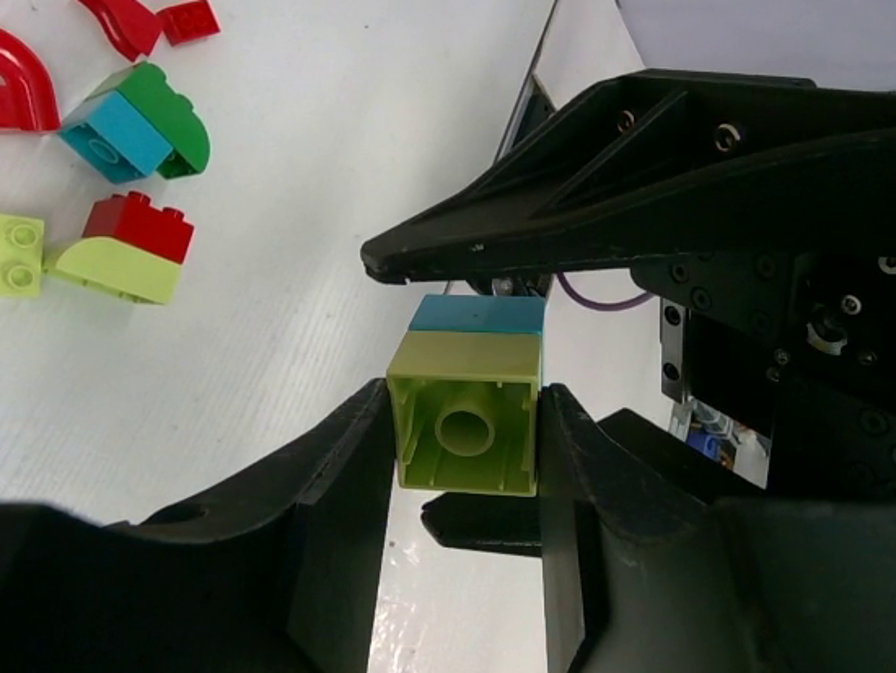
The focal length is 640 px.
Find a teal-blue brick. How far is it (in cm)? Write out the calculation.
Location: (478, 315)
Edges: (416, 312), (543, 316)
Apparent size = √((543 − 416)² + (316 − 312)²) = 127 px
True size ≈ 3.1 cm
Depth = focal length × true size / apparent size = 640 × 3.1 / 127 = 15.6 cm
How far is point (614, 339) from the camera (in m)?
0.725
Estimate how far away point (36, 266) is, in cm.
24.5
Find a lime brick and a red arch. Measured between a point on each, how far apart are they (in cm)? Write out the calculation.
Lime brick: at (4, 251), depth ≈ 23.7 cm
Red arch: at (8, 88), depth ≈ 23.7 cm
Difference in the image plane ≈ 6.1 cm
Depth difference = 23.7 − 23.7 = 0.0 cm
Straight-line distance = √(difference in the image plane² + depth difference²) = √(6.1² + 0.0²) = 6.1 cm
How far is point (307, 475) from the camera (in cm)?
9.0
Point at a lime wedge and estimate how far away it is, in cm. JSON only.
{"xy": [126, 248], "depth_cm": 26.2}
